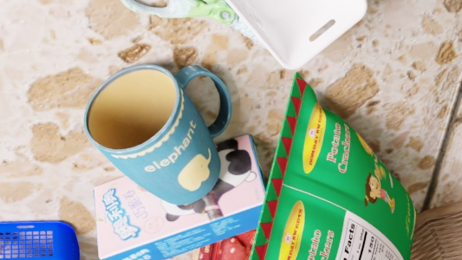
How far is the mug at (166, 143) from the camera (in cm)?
65.7
